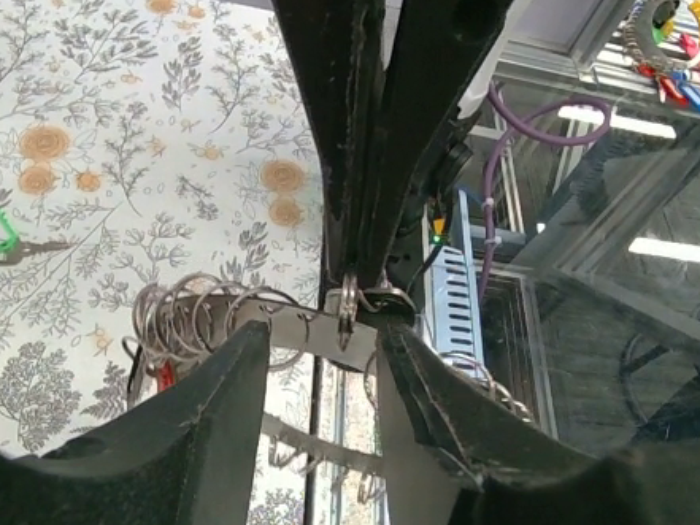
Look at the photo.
Determine whether the spot at 245,57 is positioned at a distance of less than 60 inches from the camera.
Answer: Yes.
How much distance separates the camera from the spot at 600,303? (Unit: inches)
Answer: Approx. 21.8 inches.
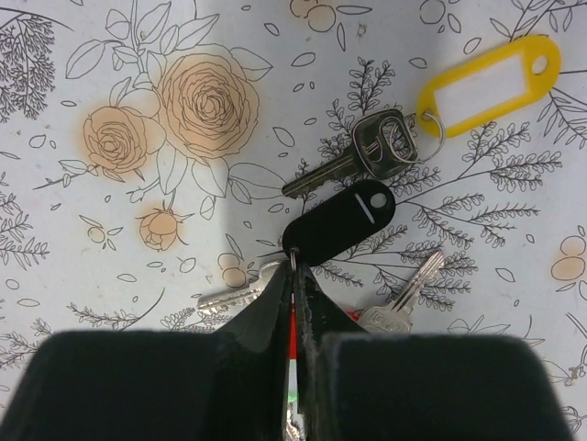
Determine whether the spot at 361,241 is positioned at a distance of less than 3 inches from the camera.
Answer: No.
How much distance separates the camera from the spot at 287,124? (Unit: inches)
Answer: Approx. 5.3 inches.
